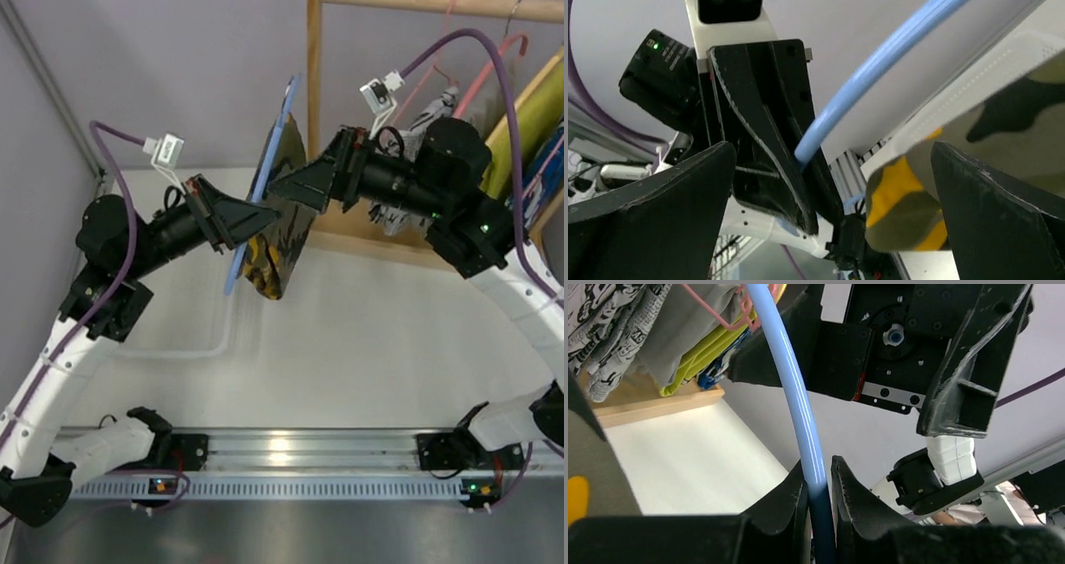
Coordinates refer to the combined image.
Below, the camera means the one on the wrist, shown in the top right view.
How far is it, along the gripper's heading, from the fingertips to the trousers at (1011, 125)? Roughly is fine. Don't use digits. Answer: three centimetres
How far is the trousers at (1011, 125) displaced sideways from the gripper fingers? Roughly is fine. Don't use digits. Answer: right ten centimetres
